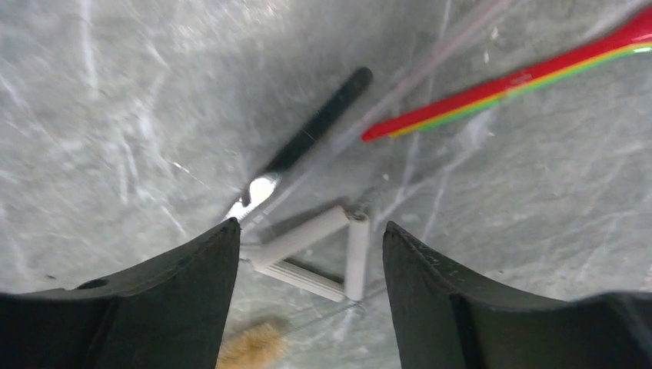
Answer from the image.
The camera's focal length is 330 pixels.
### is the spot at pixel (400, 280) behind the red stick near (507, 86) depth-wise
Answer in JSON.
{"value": false}

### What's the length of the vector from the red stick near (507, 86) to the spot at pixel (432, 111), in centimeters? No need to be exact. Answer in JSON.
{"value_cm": 3}

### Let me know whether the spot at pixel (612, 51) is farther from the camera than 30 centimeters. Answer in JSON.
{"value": false}

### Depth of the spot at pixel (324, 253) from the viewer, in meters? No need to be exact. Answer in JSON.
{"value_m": 0.19}

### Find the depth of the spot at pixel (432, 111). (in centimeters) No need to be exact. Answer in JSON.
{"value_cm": 14}

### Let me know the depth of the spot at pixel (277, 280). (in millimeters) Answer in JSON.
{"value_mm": 201}

